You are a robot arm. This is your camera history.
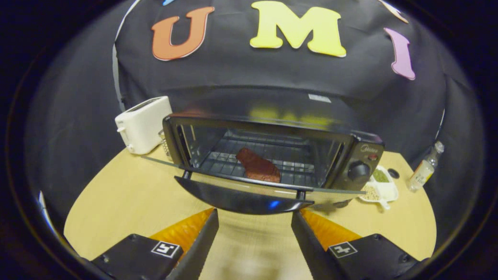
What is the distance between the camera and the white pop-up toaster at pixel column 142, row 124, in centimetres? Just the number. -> 40.5
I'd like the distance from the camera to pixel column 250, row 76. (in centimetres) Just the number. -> 52.2
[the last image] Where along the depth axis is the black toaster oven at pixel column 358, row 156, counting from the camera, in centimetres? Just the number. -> 16.9
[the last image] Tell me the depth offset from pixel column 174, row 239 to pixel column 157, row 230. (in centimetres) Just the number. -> 12.9
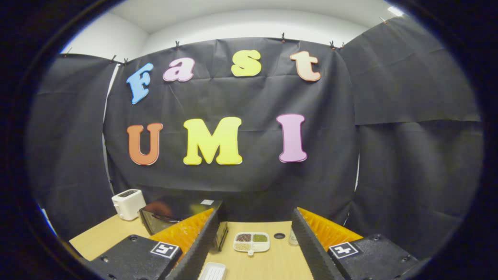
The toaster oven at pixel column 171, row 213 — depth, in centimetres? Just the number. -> 48.9
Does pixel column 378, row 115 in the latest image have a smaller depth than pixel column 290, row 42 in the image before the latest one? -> No
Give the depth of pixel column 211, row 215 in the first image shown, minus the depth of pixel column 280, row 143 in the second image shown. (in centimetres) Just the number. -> -71.9
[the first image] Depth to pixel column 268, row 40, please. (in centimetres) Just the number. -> 44.4
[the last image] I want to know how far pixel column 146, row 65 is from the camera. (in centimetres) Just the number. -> 87.3
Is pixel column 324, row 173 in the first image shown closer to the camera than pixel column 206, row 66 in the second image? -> Yes
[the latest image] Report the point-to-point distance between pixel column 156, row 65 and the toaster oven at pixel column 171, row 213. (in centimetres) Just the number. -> 115.2
